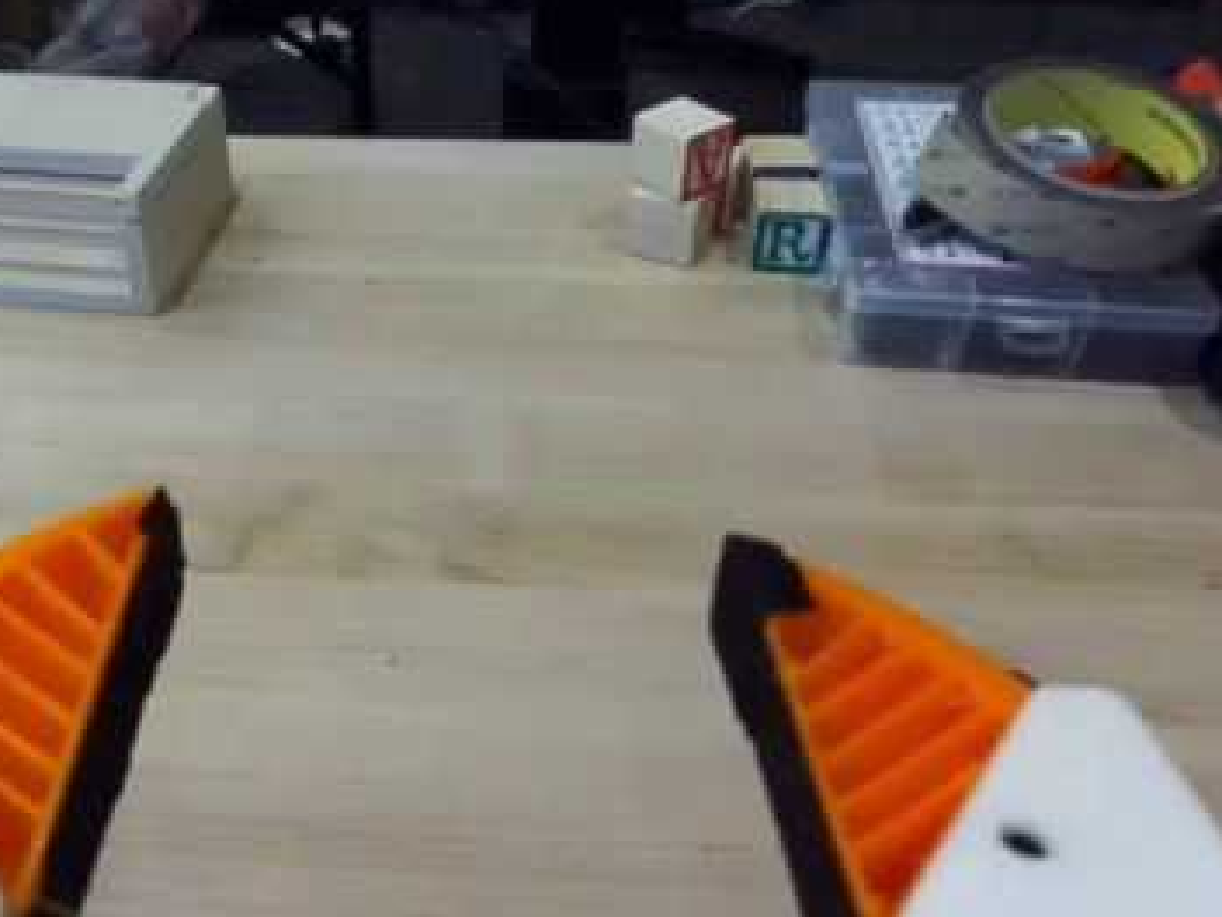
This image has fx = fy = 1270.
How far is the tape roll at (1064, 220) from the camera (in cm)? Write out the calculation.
True size ~ 9.9 cm
Edges: (959, 106), (1207, 230)
Size in pixels = sqrt((1207 - 959)**2 + (230 - 106)**2) = 277 px
Distance = focal length * true size / size in pixels = 1270 * 9.9 / 277 = 45.4 cm
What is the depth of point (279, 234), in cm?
57.0
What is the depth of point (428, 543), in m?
0.414
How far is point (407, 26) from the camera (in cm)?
312.9
